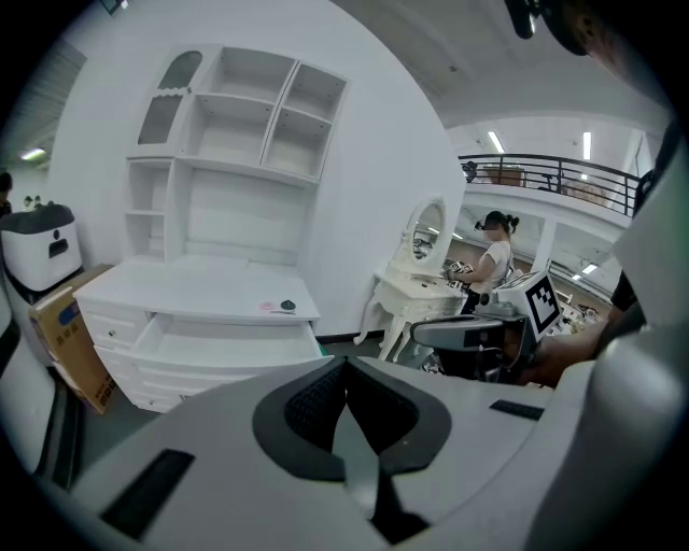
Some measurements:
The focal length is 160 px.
Along the viewing direction, how far away is the spot at (379, 323) in cm? Just the number.
=> 166.5
Tell me: the spot at (407, 251) or the spot at (265, 379), which is nearer the camera?
=> spot at (265, 379)
The spot at (348, 228) vs the spot at (212, 169), which is nearer the lens?
=> spot at (212, 169)
What distance is the spot at (216, 241) from the camera at in cm? Just the number.
=> 82.3
Calculate the distance from the spot at (216, 241) to the spot at (407, 251). I need it in cm. Just the number.
=> 148.7
How much distance separates the camera from the spot at (238, 351) in cm? Just the number.
=> 46.7
Not the pixel distance, the real one: how far is the spot at (379, 323) from the spot at (238, 351) in cm? Just the number.
=> 142.8
